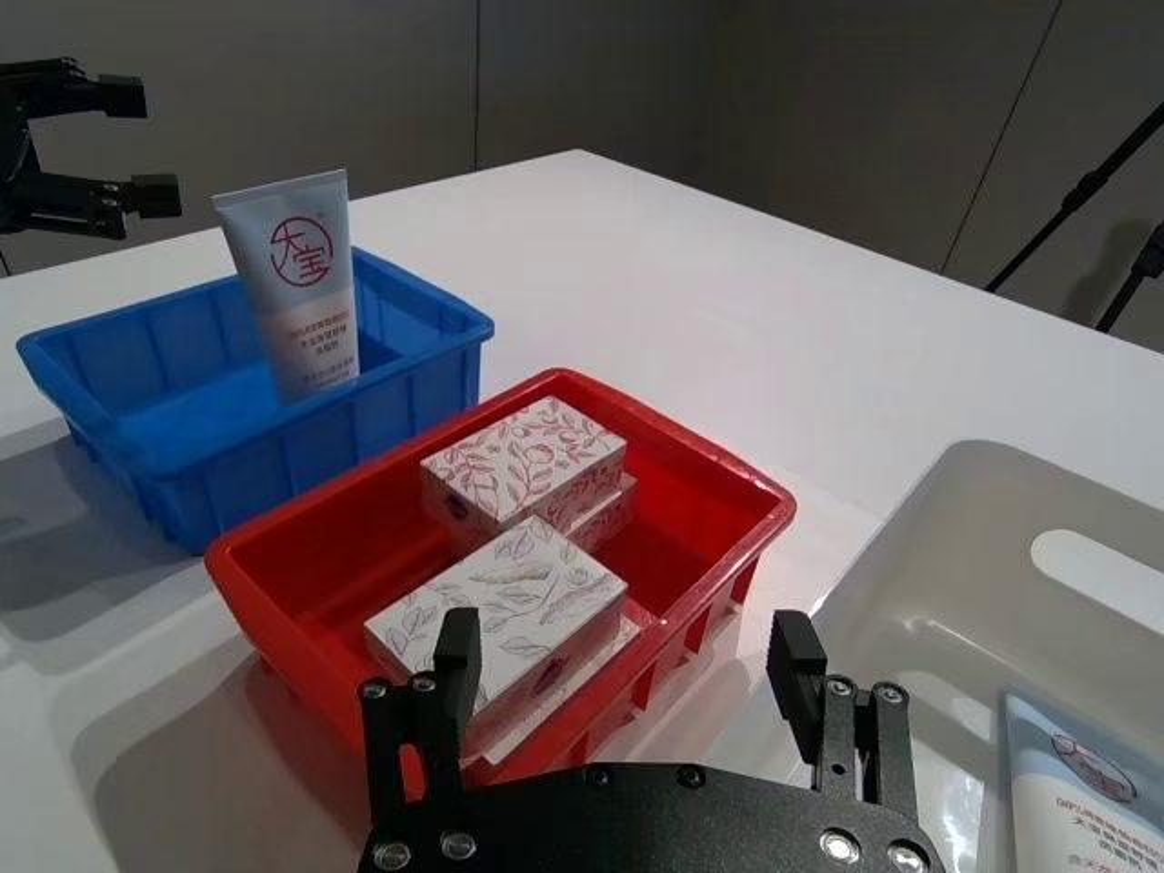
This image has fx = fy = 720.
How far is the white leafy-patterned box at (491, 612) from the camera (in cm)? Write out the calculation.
Actual size ~ 7.3 cm
Edges: (451, 568), (557, 685)
Size in pixels = sqrt((557 - 451)**2 + (685 - 568)**2) = 158 px
Distance from the camera = focal length * actual size / size in pixels = 720 * 7.3 / 158 = 33.3 cm
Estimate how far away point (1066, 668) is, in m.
0.388
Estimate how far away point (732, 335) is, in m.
0.696
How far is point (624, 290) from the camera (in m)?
0.740
